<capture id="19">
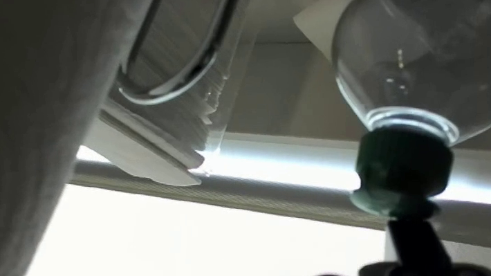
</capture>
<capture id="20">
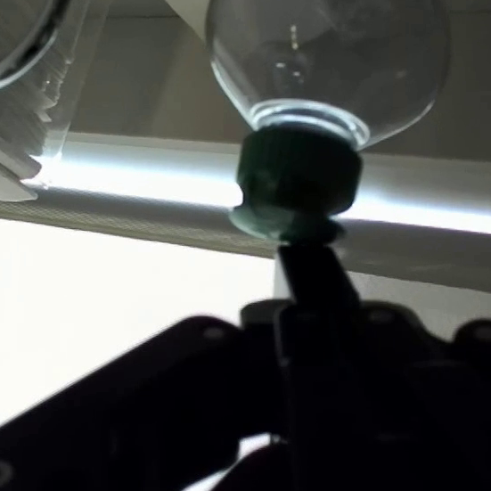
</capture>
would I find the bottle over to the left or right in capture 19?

right

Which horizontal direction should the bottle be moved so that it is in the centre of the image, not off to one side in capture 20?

left

